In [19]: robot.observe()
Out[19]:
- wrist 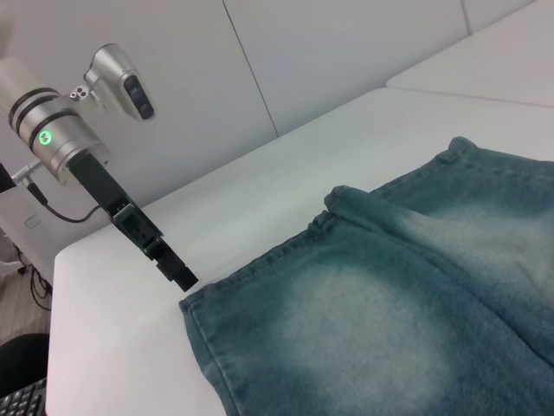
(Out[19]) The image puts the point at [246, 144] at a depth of 89 cm.
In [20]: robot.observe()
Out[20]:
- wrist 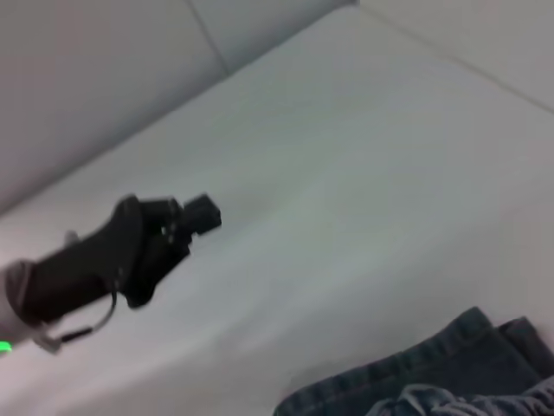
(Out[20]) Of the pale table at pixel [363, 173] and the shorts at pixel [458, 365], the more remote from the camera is the pale table.
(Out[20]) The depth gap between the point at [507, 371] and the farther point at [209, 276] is 15 cm.
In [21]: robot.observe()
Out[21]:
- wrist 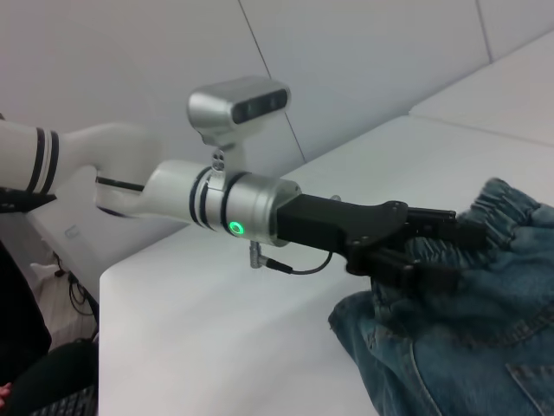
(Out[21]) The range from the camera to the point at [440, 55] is 96 cm.
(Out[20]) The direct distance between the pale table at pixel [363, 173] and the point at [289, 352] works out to 19 cm.
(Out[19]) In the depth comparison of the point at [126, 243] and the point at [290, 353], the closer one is the point at [290, 353].
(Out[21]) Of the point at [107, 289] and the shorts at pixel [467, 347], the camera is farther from the point at [107, 289].
